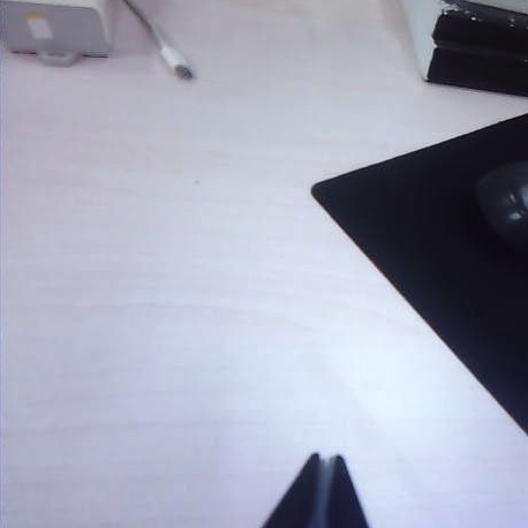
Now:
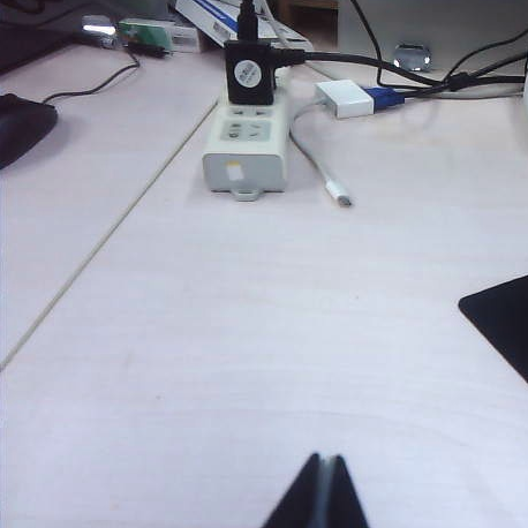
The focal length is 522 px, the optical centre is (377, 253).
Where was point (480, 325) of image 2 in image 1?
[332, 212]
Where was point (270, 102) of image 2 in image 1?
out of view
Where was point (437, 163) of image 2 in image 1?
[295, 35]
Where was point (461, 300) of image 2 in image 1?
[314, 186]
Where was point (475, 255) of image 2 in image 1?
[332, 139]
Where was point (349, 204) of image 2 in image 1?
[190, 75]
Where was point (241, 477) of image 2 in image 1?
[55, 380]
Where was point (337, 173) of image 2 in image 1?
[175, 38]
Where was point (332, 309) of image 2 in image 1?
[167, 195]
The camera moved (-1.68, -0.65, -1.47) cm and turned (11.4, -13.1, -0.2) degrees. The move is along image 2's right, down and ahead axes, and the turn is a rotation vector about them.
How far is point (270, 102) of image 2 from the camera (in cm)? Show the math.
Same point in image 1: out of view, so can't triangulate
Depth ~ 42.3 cm
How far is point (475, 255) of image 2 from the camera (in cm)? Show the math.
Same point in image 1: (332, 139)
Lens distortion: small
Without the rotation = (332, 139) rotated by (-11.4, 13.1, 0.2) degrees = (452, 245)
Disparity in x = 452 - 475 = -23 px
Pixels from centre = 452 - 377 = 75 px
Depth = (focal length * move right - pixels from centre * move ahead) / disparity = (522 * (-1.68) - 75 * (-1.47)) / (-23) = (-876.96 - (-110.25)) / (-23) = -766.71 / (-23) = 33.3 cm
